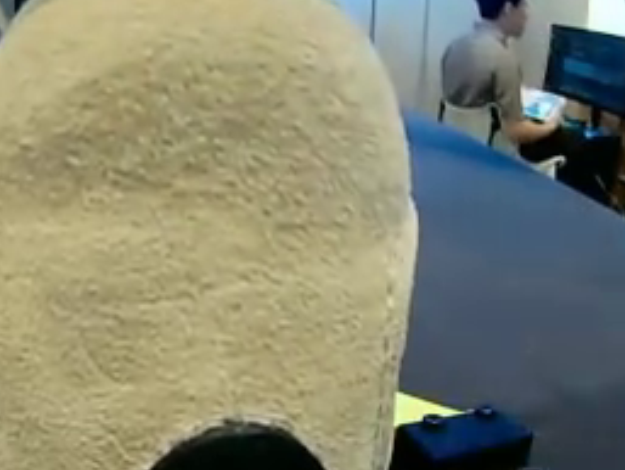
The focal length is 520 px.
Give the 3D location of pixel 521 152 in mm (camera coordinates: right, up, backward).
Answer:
(891, 313, -2011)

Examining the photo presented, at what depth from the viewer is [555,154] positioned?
2.03 metres

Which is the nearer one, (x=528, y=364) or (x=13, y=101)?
(x=13, y=101)

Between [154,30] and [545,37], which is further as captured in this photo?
[545,37]

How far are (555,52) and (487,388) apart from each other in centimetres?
273.7

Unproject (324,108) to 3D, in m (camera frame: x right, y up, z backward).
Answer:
(0.002, 0.013, -0.055)

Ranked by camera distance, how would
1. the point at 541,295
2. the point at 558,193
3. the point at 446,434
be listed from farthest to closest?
the point at 558,193 > the point at 541,295 > the point at 446,434

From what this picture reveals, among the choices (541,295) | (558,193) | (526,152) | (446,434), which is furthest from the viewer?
(526,152)

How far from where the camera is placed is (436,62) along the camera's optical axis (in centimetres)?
222.4

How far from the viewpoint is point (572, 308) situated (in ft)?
0.80

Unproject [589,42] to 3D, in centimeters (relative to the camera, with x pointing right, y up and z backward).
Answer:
(144.4, 86.6, -216.7)

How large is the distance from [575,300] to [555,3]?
8.914ft

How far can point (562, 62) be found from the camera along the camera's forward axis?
2.37 m

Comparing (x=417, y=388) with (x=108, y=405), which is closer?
(x=108, y=405)

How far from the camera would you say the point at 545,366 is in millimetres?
196

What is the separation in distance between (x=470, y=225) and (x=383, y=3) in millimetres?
2087

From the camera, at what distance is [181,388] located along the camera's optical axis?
5.2 cm

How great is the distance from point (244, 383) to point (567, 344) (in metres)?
0.21

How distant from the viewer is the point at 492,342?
210 millimetres

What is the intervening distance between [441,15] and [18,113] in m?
2.40

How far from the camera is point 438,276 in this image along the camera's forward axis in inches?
10.25

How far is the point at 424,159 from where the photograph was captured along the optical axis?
47.0 centimetres

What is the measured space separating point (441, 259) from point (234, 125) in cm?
24.3
